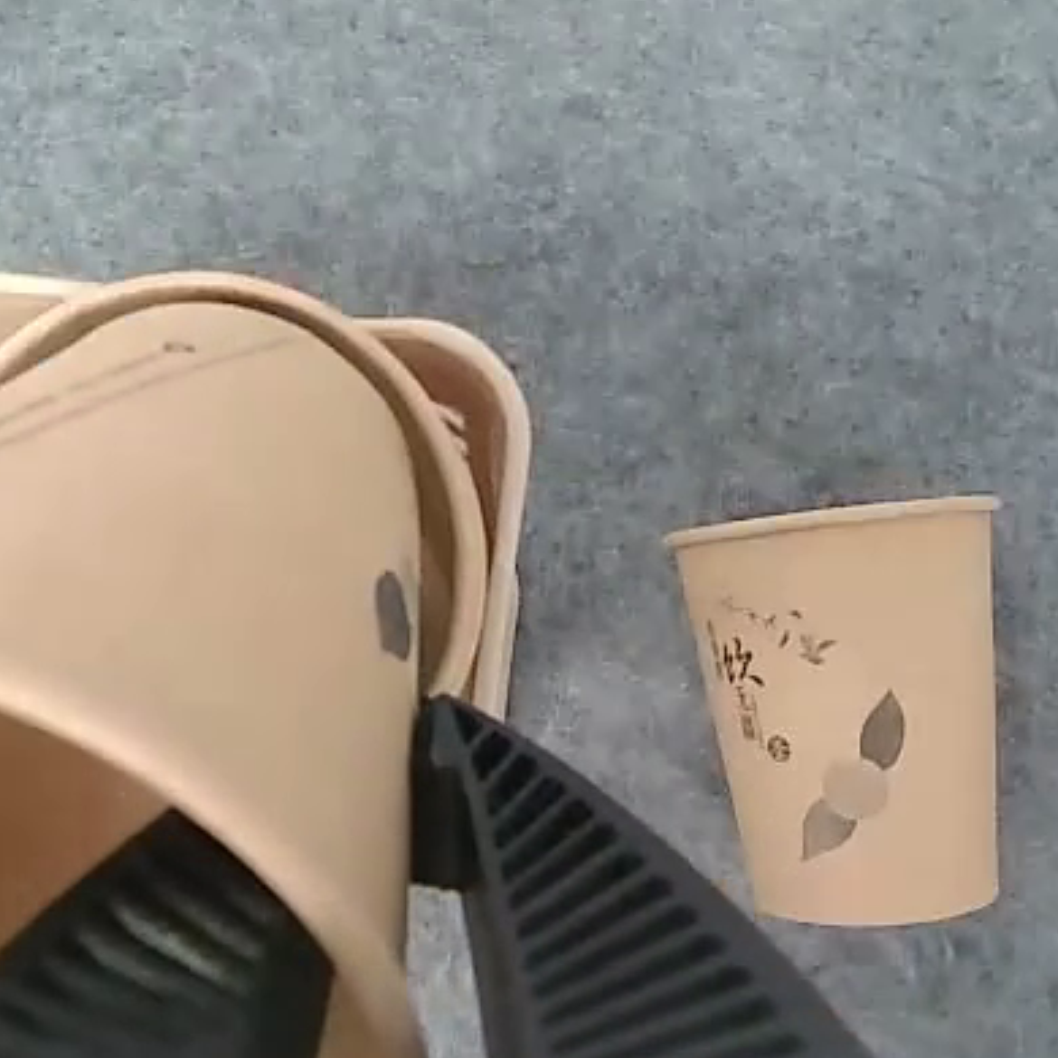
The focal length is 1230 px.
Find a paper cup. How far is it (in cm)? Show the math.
Position in the image: (842, 619)
Edges: (830, 511), (869, 922)
Size in pixels = √((869 − 830)² + (922 − 511)²) = 413 px
Actual size ≈ 8.5 cm
Distance = focal length × actual size ÷ size in pixels = 1230 × 8.5 ÷ 413 = 25.3 cm
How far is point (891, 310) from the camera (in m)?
0.331
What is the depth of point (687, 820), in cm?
31.1
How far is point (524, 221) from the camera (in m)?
0.344
